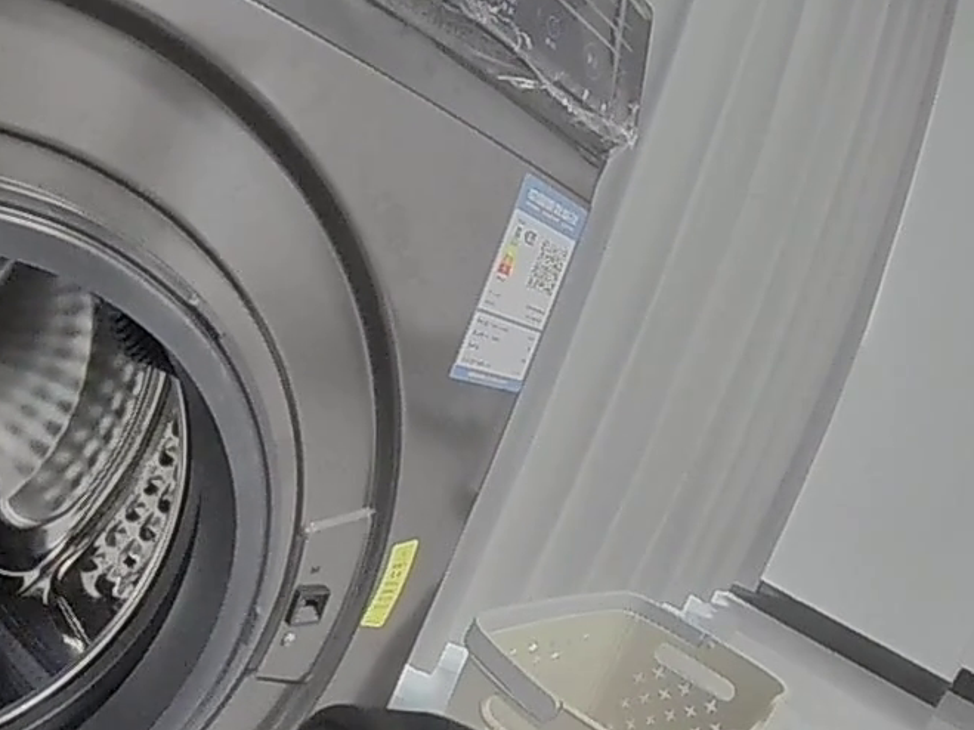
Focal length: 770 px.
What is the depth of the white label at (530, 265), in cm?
42.7
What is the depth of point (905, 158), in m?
2.023
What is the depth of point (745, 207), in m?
1.431
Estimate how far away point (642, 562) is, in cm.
165.3
